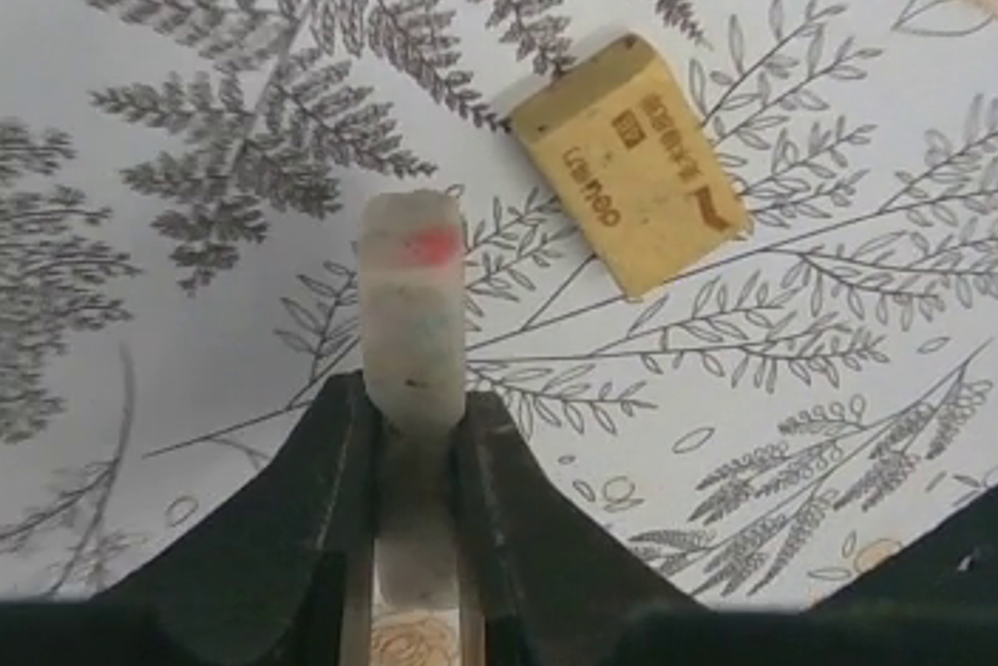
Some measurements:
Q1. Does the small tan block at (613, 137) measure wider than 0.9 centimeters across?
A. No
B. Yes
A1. B

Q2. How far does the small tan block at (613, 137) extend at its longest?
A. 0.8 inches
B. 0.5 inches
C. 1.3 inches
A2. C

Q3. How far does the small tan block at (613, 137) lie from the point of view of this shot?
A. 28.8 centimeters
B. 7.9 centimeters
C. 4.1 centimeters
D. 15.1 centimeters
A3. D

